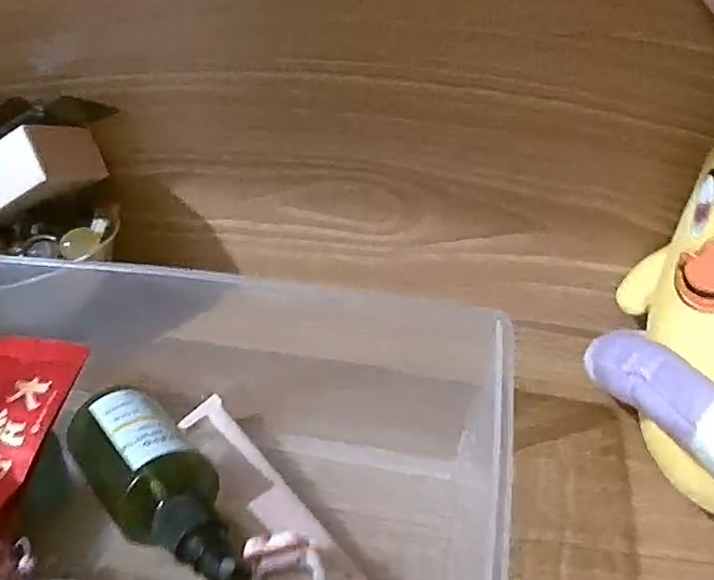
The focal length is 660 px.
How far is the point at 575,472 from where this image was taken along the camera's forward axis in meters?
0.28

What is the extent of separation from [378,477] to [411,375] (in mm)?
46

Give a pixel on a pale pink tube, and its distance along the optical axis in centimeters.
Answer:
[267,485], 24.2 centimeters

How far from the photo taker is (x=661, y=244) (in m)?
0.34

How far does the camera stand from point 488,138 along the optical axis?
0.34 m

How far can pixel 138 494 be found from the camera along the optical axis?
0.669 feet

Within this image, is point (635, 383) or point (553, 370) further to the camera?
point (553, 370)

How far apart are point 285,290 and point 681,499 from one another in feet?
0.65

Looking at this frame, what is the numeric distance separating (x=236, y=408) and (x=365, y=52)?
0.19 m

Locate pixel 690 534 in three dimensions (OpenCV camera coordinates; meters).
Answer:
(0.149, 0.096, 0.248)

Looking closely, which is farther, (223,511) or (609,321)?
(609,321)

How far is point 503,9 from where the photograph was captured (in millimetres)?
301

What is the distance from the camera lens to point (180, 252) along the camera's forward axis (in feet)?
1.29

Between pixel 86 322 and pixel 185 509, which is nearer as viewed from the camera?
pixel 185 509

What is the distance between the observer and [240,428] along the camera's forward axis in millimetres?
267

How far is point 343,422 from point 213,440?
57mm

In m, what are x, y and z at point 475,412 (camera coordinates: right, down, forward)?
(0.048, 0.047, 0.258)

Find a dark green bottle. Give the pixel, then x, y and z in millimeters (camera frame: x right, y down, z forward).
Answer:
(147,474), at (-69, 60, 206)

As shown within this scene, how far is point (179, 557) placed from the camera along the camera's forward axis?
0.20 metres
